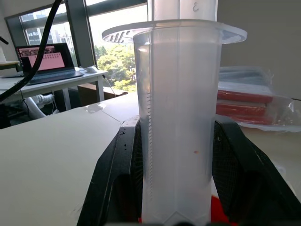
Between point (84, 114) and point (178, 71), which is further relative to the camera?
point (84, 114)

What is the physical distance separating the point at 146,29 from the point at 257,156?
6.0 centimetres

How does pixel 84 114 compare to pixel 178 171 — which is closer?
pixel 178 171

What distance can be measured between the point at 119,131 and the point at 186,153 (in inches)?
1.16

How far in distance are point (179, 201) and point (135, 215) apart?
0.080ft

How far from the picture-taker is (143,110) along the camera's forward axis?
81 mm

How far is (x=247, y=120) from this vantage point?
13.78 inches

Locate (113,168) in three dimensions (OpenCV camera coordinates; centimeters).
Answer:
(-1.1, 1.9, 6.2)

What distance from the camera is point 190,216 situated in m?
0.09

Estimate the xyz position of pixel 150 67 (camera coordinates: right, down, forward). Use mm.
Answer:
(1, -18, 74)

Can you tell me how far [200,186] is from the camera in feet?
0.27

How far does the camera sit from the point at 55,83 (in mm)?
897

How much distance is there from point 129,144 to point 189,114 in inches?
1.03

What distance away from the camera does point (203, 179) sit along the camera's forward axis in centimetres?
8.2

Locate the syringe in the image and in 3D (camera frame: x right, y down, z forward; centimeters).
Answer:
(176, 117), at (1.1, 0.2, 7.4)

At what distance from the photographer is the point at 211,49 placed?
0.233 ft

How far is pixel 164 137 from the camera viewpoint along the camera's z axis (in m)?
0.08

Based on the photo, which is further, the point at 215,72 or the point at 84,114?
the point at 84,114
